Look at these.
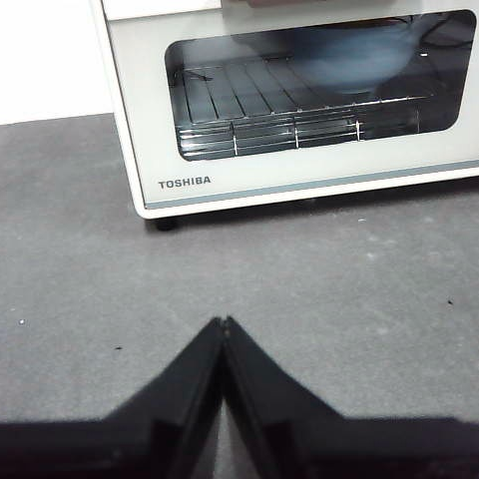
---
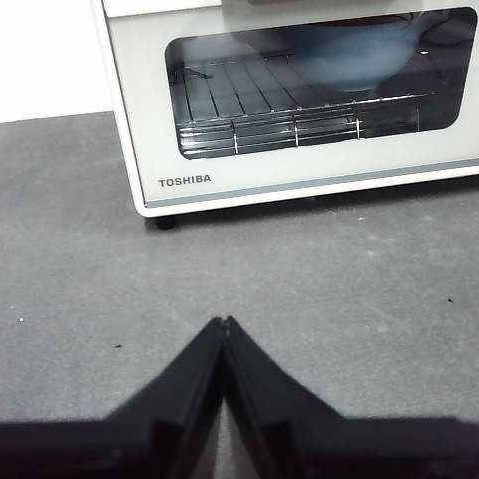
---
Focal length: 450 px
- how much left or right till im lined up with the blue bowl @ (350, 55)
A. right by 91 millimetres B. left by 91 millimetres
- A. right by 91 millimetres
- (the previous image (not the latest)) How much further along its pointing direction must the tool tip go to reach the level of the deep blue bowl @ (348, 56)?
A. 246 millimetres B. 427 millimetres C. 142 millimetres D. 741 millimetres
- A. 246 millimetres
